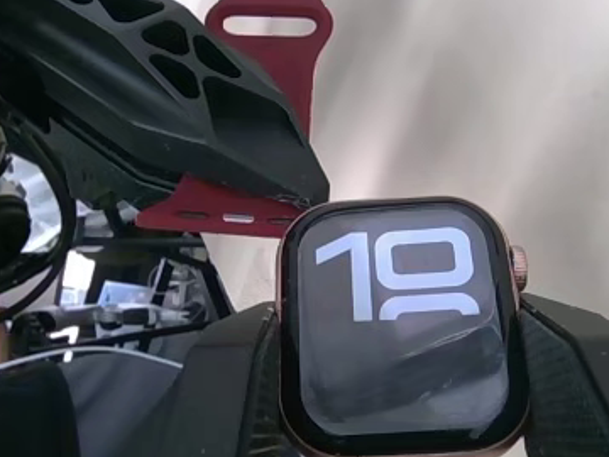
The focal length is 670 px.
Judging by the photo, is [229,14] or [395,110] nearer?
[229,14]

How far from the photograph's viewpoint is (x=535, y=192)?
0.15 meters

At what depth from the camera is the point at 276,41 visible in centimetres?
14.1

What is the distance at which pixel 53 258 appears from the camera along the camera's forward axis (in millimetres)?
351

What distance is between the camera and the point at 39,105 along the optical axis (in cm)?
12.5

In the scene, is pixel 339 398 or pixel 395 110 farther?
pixel 395 110

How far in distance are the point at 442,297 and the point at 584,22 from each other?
79 mm

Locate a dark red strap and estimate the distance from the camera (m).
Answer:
(273, 39), 0.141 m

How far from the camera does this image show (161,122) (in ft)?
0.34

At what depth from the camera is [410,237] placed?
0.333 feet

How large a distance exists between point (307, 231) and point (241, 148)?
18 mm

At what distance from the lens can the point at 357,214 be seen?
10.4 centimetres

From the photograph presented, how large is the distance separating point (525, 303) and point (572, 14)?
7.9 centimetres

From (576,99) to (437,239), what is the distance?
6.1 centimetres

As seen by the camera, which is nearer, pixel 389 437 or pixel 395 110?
pixel 389 437

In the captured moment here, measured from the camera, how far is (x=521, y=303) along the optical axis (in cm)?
9.7

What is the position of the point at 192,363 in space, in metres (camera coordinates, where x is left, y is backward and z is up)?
(0.014, -0.081, -0.016)

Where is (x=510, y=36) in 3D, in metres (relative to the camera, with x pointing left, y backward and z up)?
(-0.050, -0.160, 0.046)
